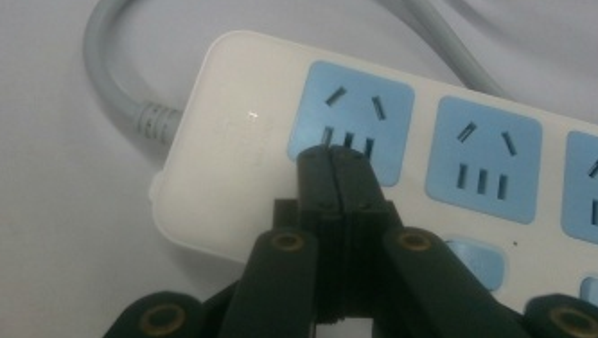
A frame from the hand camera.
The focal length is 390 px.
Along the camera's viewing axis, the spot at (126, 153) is 6 in out.
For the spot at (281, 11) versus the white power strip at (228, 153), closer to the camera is the white power strip at (228, 153).
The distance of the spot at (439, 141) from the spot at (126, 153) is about 4 in.
